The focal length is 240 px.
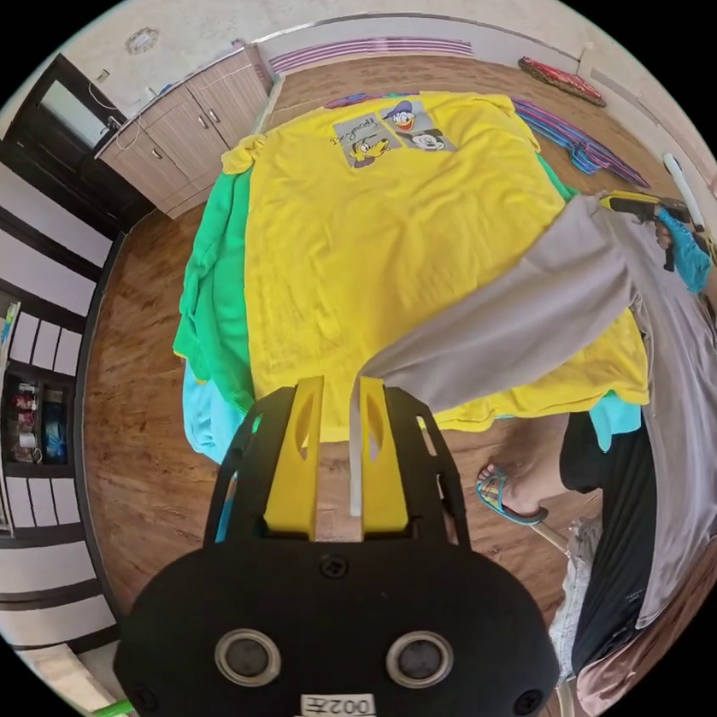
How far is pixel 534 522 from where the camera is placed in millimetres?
454

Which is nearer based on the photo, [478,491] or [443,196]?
[443,196]

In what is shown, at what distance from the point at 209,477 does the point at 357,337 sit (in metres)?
1.06

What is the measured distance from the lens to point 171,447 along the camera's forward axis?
94.8cm

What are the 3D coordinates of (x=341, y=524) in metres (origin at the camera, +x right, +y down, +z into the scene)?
(-0.055, 0.598, 0.745)

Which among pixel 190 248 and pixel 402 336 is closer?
pixel 402 336

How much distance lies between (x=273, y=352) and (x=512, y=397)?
0.27 meters

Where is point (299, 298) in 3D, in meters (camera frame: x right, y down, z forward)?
(-0.066, -0.068, 0.264)

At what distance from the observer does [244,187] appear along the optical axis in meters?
0.32

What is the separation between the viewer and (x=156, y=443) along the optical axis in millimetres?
973

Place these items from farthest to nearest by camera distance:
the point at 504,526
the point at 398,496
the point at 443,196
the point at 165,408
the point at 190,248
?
the point at 190,248, the point at 165,408, the point at 504,526, the point at 443,196, the point at 398,496

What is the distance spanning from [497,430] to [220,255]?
35.61 inches

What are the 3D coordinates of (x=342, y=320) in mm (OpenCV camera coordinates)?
(-17, -40, 253)

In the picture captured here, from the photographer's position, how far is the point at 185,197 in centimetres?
130.0

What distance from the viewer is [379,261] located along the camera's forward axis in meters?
0.25

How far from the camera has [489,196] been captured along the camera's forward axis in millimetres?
267

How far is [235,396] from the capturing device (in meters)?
0.24

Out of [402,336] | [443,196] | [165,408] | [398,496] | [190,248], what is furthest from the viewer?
[190,248]

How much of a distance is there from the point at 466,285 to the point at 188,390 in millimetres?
393

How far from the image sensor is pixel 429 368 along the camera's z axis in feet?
0.66

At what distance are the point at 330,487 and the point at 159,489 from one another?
1020 mm

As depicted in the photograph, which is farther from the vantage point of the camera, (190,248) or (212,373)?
(190,248)

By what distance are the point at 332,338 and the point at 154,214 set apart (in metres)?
2.77
